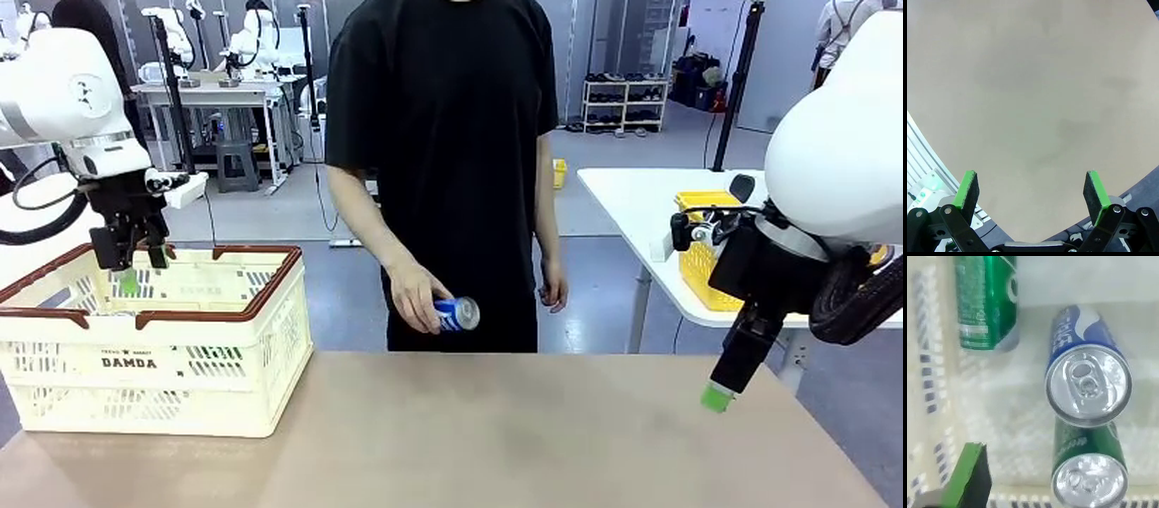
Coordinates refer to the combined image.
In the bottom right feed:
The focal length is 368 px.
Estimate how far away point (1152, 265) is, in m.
0.316
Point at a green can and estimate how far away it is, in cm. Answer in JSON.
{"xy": [987, 268], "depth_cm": 26.7}
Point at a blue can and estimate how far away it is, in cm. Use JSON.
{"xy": [1086, 369], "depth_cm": 20.6}
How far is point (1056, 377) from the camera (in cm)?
20.7
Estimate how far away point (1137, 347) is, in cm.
33.8
